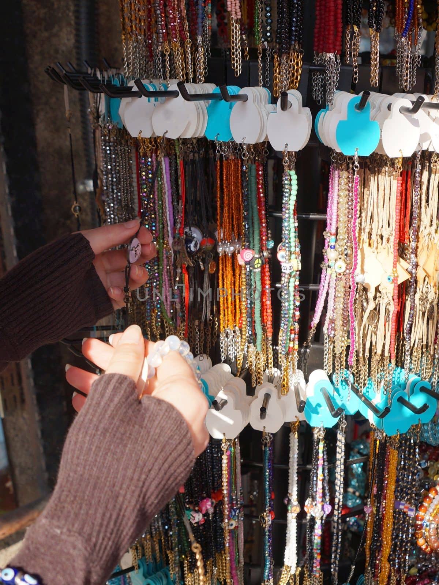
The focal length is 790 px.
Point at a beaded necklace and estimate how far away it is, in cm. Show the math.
Position in the image: (289, 275)
Edges: (284, 393), (288, 154)
Apparent size = √((288 − 284)² + (393 − 154)²) = 239 px
Physical size ≈ 23.7 cm
Distance from the camera = focal length × physical size / apparent size = 790 × 23.7 / 239 = 78.3 cm
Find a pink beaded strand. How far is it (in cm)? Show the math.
Position in the image: (353, 278)
Edges: (349, 367), (356, 174)
Apparent size = √((356 − 349)² + (367 − 174)²) = 193 px
Physical size ≈ 19.0 cm
Distance from the camera = focal length × physical size / apparent size = 790 × 19.0 / 193 = 77.8 cm
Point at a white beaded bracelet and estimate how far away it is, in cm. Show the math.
Position in the image: (165, 350)
Edges: (149, 354), (193, 357)
Apparent size = √((193 − 149)² + (357 − 354)²) = 44 px
Physical size ≈ 3.6 cm
Distance from the camera = focal length × physical size / apparent size = 790 × 3.6 / 44 = 64.6 cm
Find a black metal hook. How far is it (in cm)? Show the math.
Position in the image: (155, 93)
Edges: (136, 86), (177, 96)
Apparent size = √((177 − 136)² + (96 − 86)²) = 42 px
Physical size ≈ 3.9 cm
Distance from the camera = focal length × physical size / apparent size = 790 × 3.9 / 42 = 73.4 cm
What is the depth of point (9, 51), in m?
1.01
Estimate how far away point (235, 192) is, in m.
0.78
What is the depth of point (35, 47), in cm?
103.0
